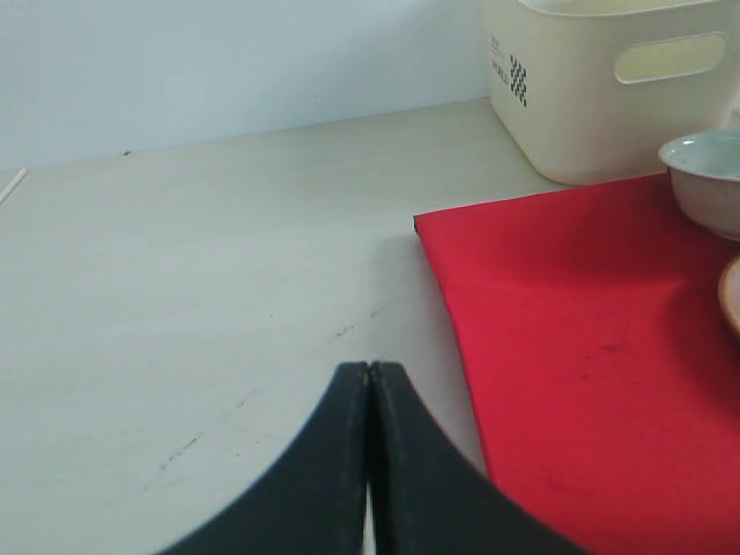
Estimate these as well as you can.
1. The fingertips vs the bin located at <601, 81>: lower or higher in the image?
lower
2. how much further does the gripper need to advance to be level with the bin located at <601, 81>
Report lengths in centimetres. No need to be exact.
33 centimetres
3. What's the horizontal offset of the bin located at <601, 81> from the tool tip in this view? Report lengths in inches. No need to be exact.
7 inches to the right
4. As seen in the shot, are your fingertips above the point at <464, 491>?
yes
